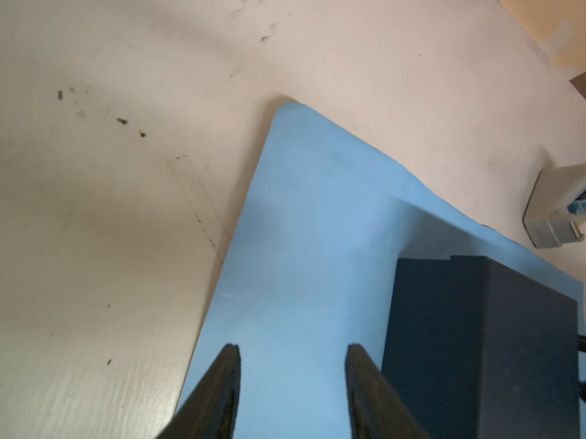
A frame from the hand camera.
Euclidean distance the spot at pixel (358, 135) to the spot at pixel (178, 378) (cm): 21.7
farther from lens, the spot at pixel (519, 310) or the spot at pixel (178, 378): spot at pixel (519, 310)
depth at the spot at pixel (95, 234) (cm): 13.6
